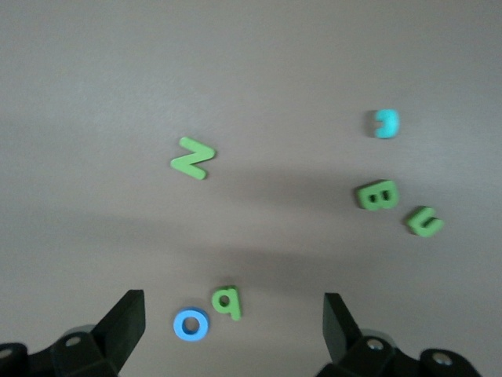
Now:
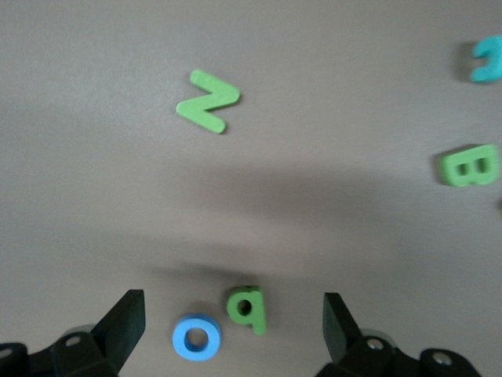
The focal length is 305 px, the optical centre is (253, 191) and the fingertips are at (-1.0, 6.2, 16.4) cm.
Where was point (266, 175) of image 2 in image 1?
[236, 206]
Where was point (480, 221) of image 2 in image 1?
[389, 233]
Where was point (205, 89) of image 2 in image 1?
[190, 150]
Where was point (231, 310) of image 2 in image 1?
[215, 303]
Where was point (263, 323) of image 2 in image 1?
[238, 312]
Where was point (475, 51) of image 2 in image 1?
[376, 117]
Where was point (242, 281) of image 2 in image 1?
[223, 282]
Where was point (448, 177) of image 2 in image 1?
[363, 204]
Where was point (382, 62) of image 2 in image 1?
[313, 125]
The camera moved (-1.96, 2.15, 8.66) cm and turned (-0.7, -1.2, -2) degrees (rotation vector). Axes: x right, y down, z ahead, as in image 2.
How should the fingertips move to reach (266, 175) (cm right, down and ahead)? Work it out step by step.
In image 1: (236, 206)
Lens distortion: small
Corrected for the turn = (236, 206) rotated by (0.7, 1.2, 2) degrees = (242, 202)
Shift in y = 202 - 175 = 27 px
Pixels from centre = 202 - 191 = 11 px
Depth = (focal length * move down - pixels from centre * move ahead) / shift = (305 * 2.15 - 11 * 8.66) / 27 = (655.75 - 95.26) / 27 = 560.49 / 27 = 20.8 cm
Right of the camera = (x - centre x) * depth / focal length = (266 - 253) * 20.8 / 305 = 0.9 cm
Down from the camera = (y - centre y) * depth / focal length = (175 - 191) * 20.8 / 305 = -1.1 cm
Offset = (right, down, depth) - fingertips = (0.9, -1.1, 20.8) - (-1.0, 6.2, 16.4) = (1.9, -7.3, 4.4) cm
Between the fingers? no
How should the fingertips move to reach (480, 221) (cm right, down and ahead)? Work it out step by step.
In image 1: (389, 233)
Lens distortion: small
Corrected for the turn = (389, 233) rotated by (0.7, 1.2, 2) degrees = (395, 234)
Shift in x = 395 - 480 = -85 px
Pixels from centre = 395 - 253 = 142 px
Depth = (focal length * move right - pixels from centre * move ahead) / shift = (305 * (-1.96) - 142 * 8.66) / (-85) = (-597.8 - 1229.72) / (-85) = -1827.52 / (-85) = 21.5 cm
Right of the camera: about 16.2 cm
Down from the camera: about 2.1 cm
Offset = (right, down, depth) - fingertips = (16.2, 2.1, 21.5) - (-1.0, 6.2, 16.4) = (17.2, -4.1, 5.1) cm
Between the fingers? no
